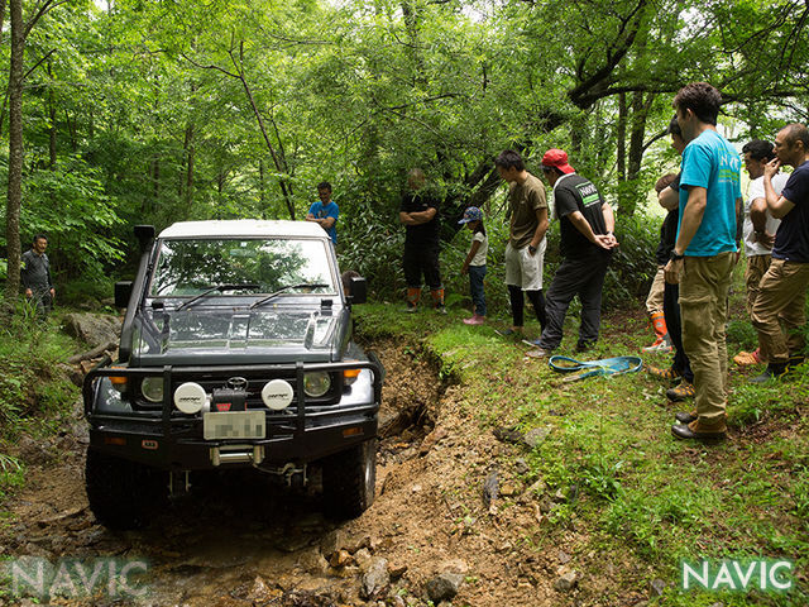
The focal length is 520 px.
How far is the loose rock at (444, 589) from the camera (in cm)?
261.1
